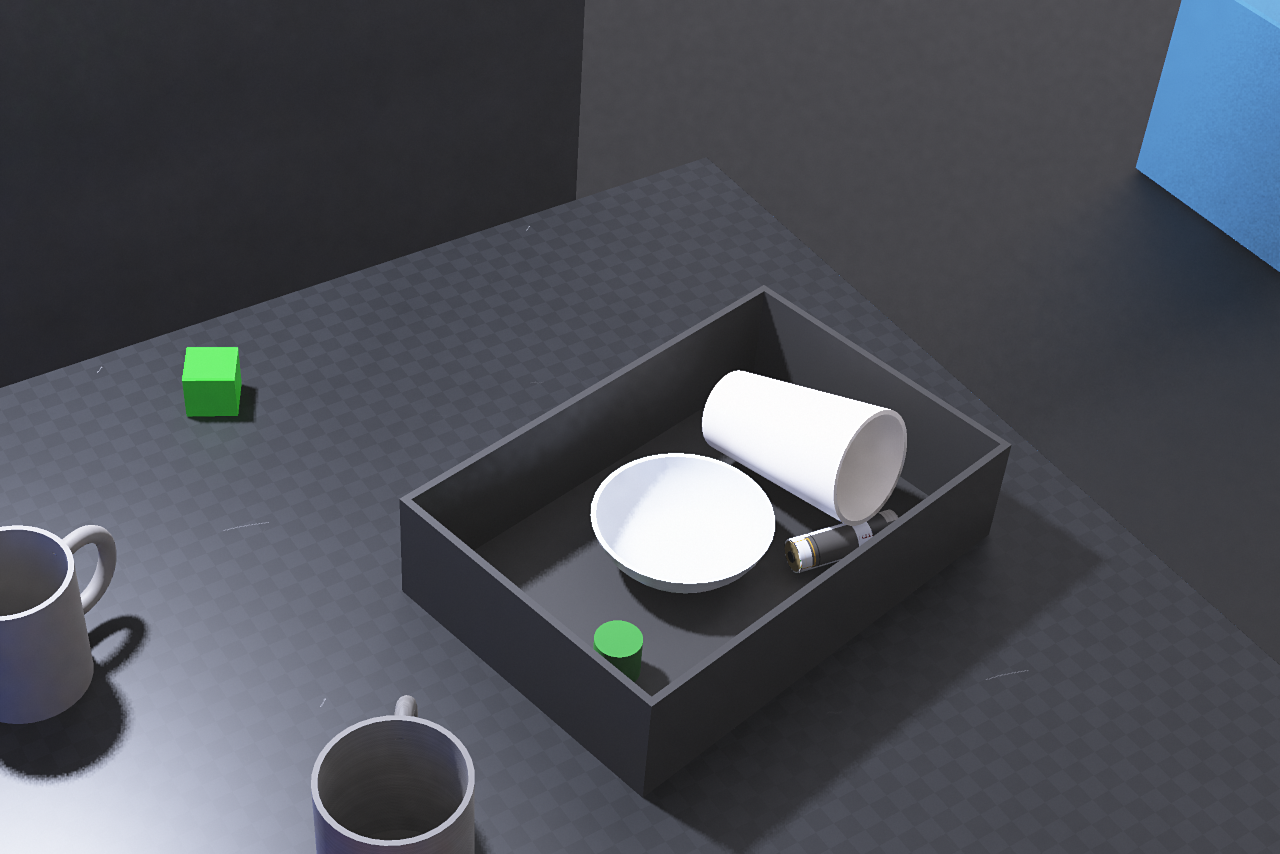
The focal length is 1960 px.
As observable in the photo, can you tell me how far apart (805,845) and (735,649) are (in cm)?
10.9

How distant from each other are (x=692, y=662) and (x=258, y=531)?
0.274 m

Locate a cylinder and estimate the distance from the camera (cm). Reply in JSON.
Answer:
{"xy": [620, 646], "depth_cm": 108.5}

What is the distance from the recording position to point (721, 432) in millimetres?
1196

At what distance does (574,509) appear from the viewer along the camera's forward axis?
120.0 centimetres

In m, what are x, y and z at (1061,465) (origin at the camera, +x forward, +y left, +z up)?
(2.481, -0.532, -0.049)

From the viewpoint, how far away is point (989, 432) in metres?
1.166

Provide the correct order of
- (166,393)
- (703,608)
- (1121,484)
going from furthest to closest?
1. (1121,484)
2. (166,393)
3. (703,608)

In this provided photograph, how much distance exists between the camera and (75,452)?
1215 mm

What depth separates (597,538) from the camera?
113.8cm

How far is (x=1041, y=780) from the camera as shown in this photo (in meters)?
1.069

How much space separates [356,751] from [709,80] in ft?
7.455

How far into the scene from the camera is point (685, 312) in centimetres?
135.4

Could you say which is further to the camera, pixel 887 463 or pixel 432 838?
pixel 887 463

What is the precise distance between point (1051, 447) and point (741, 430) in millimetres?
1401

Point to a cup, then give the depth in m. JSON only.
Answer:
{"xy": [809, 442], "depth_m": 1.148}

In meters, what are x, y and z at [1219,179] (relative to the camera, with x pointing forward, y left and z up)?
(2.849, -0.841, 0.359)

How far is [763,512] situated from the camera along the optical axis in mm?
1169

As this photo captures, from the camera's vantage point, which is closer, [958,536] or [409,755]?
[409,755]
